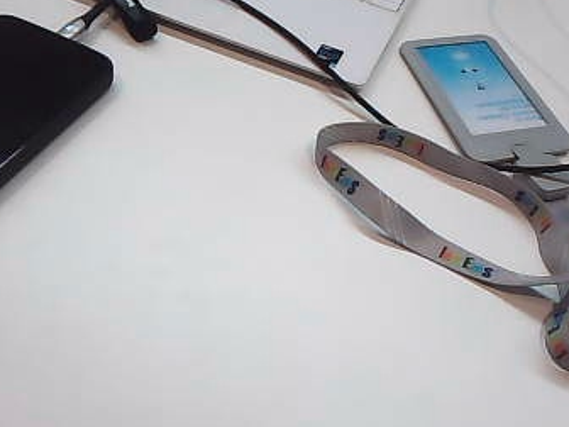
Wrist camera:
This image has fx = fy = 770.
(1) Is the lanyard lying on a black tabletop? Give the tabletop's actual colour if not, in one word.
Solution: White
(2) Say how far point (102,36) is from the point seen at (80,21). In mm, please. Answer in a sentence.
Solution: In the real scene, point (102,36) and the point seen at (80,21) are separated by 16mm, point to point.
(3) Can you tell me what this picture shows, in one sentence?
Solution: A grey lanyard with colourful lettering lies on a white table near a pale device with a lit-looking blue screen, a black object, some cables and part of a silver or white device.
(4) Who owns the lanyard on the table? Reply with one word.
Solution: Unknown
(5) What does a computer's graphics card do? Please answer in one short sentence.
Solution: It processes and renders the images shown on the display.
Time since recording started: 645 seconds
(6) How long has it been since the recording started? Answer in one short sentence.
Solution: It has been 645 seconds since the recording started.
